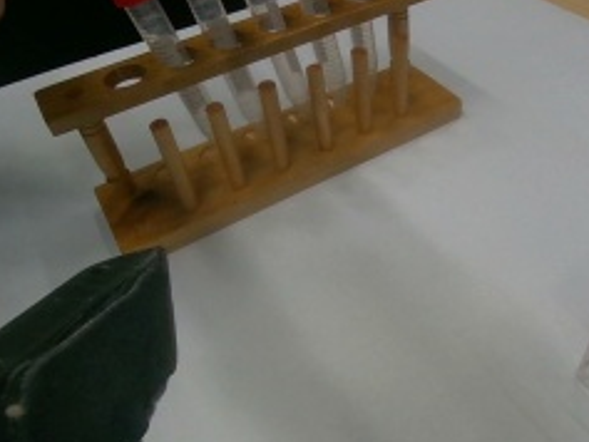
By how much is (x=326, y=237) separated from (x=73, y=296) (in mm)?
247

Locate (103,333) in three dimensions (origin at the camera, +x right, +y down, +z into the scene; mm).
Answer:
(-23, 14, 71)

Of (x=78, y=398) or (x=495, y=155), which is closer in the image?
(x=78, y=398)

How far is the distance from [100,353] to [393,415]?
19.0 centimetres

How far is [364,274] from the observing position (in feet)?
0.959

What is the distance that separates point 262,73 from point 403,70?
0.156 meters

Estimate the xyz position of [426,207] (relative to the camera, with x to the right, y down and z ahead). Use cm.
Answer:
(8.0, -0.8, 32.1)

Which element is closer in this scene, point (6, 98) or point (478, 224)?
point (478, 224)

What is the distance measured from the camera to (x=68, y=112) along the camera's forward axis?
28.8 cm

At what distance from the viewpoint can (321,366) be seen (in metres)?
0.257

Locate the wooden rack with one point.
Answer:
[254, 115]

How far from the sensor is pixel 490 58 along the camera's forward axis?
425mm

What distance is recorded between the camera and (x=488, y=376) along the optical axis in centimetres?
23.7

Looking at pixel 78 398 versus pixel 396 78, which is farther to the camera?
pixel 396 78

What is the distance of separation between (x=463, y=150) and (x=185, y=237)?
0.609 ft

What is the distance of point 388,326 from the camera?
0.875 feet

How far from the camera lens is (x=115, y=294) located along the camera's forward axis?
0.075m

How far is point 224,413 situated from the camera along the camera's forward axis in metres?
0.250
